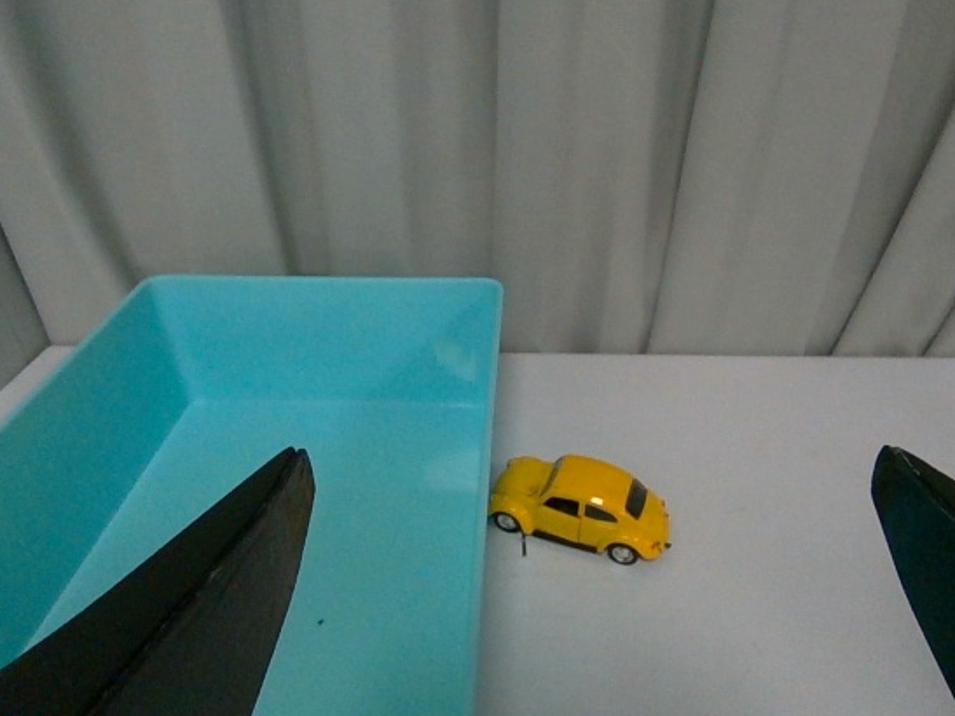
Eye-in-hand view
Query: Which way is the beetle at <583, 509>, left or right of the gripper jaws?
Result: Hmm, right.
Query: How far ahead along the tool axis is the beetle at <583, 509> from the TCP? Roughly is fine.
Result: Roughly 20 cm.
